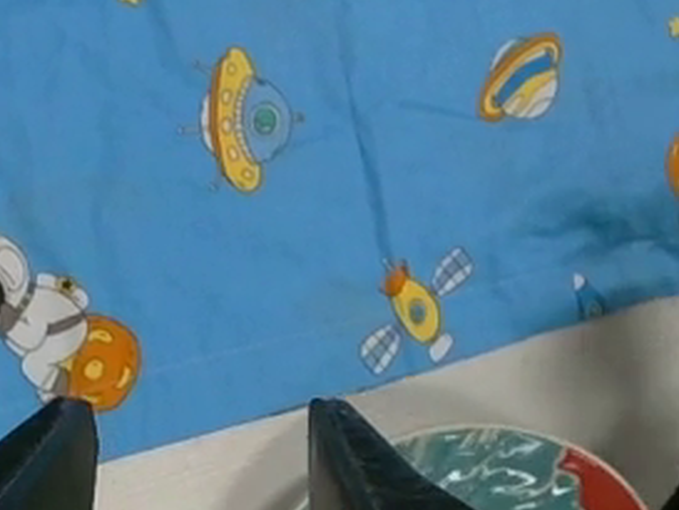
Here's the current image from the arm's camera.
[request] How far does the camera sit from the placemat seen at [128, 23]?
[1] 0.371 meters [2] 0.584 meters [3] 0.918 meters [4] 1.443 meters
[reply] 1
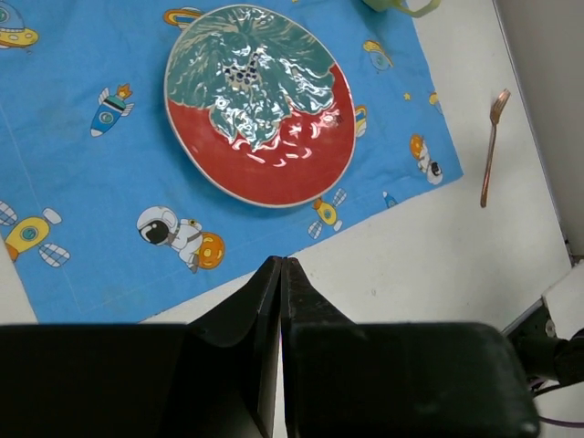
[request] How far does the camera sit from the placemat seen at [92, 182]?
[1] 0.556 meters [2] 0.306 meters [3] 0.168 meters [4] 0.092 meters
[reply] 2
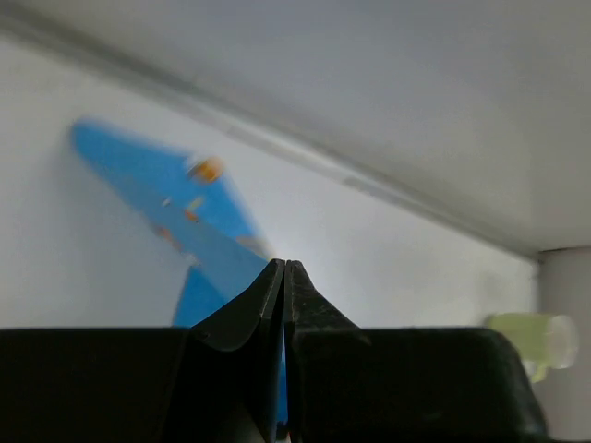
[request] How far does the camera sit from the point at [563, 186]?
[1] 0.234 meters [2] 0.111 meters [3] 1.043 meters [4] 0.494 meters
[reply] 4
